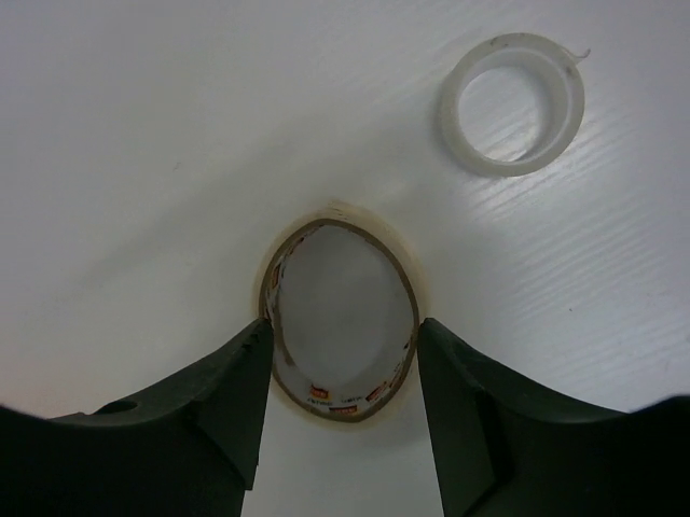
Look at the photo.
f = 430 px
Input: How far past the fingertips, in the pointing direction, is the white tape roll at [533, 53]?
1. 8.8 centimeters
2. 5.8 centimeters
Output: 1
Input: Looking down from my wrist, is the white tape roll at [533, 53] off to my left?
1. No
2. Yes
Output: 1
